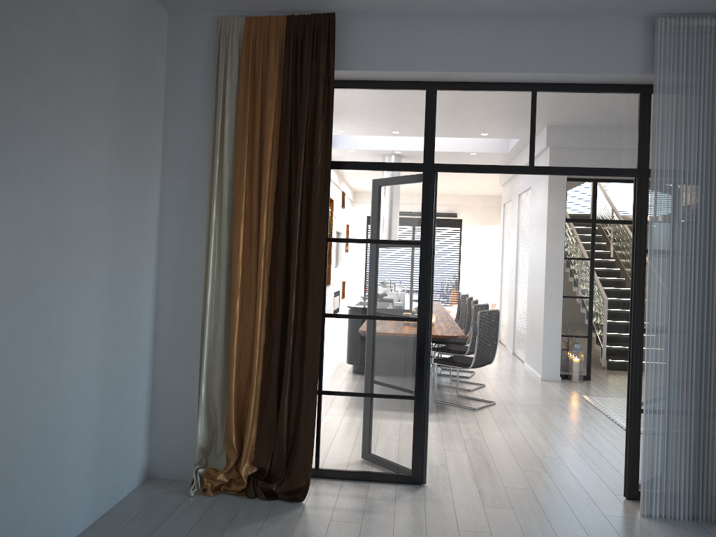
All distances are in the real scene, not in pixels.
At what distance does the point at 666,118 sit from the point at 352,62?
198cm

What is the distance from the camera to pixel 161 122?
160 inches

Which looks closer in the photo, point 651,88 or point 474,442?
point 651,88

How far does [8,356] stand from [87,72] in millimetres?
1456

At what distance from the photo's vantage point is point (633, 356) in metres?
4.02

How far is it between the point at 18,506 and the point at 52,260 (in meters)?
1.09

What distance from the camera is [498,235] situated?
16484mm

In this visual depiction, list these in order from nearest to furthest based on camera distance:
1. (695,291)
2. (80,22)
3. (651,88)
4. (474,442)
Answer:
(80,22)
(695,291)
(651,88)
(474,442)

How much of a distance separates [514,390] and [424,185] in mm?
4133

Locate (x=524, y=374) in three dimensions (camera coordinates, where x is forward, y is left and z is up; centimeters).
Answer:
(856, -230, -169)

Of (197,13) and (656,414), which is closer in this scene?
(656,414)

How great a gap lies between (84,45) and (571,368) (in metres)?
7.02

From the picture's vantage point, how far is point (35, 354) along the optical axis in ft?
9.16

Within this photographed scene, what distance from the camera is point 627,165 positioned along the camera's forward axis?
4.06 metres

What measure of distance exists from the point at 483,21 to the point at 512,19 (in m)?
0.18

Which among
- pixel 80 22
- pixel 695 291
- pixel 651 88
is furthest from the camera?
pixel 651 88

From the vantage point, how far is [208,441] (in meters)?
3.96

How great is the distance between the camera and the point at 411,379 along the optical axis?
4.16 m

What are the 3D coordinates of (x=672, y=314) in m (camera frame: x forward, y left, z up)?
(3.77, -1.91, -0.38)

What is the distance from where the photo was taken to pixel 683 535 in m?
3.51

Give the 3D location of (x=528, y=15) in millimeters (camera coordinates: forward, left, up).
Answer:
(3912, -1074, 1497)

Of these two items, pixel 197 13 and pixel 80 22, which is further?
pixel 197 13

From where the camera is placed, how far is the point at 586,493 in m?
4.09
